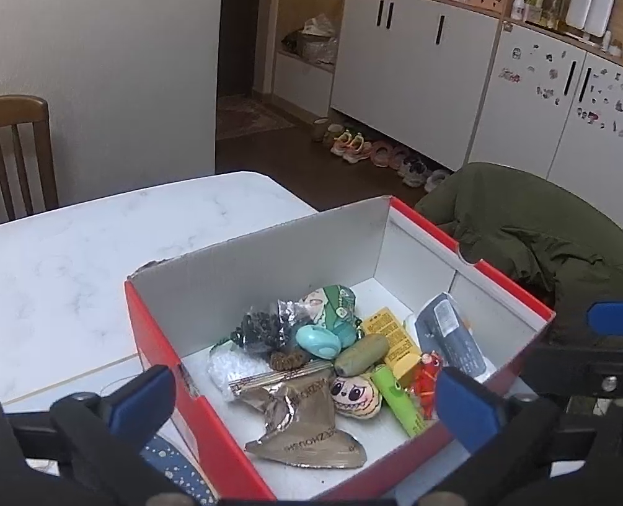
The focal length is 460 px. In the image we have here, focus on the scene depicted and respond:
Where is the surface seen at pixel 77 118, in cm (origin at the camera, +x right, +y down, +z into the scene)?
(-64.5, -37.7, 112.6)

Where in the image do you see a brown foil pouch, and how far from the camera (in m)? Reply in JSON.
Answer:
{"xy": [306, 440], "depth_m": 0.318}

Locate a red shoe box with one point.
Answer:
[160,332]

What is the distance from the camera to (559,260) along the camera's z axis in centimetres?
71.9

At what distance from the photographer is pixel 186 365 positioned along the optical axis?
39.7 centimetres

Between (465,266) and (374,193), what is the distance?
6.346ft

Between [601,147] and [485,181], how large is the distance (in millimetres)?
1142

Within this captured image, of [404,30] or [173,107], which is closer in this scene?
[173,107]

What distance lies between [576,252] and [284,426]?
0.615m

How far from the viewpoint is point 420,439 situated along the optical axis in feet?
0.855

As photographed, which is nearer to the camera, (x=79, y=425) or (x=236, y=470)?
(x=79, y=425)

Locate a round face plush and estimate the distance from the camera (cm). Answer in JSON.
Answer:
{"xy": [356, 397], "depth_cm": 35.7}

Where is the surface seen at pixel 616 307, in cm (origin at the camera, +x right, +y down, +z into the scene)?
(14.7, 2.5, 18.6)

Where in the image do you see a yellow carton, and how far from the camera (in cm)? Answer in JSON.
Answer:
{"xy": [394, 336], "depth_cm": 40.1}

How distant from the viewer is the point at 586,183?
1.635m

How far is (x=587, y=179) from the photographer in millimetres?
1625

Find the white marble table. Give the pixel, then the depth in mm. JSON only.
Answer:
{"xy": [8, 288], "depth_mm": 440}

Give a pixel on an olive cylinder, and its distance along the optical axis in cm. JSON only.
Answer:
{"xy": [362, 353], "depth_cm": 37.4}

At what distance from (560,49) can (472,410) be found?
75.93 inches

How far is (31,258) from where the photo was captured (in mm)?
485

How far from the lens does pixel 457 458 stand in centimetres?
34.8

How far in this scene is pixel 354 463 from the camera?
32.9 centimetres

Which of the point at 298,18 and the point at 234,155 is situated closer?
the point at 234,155
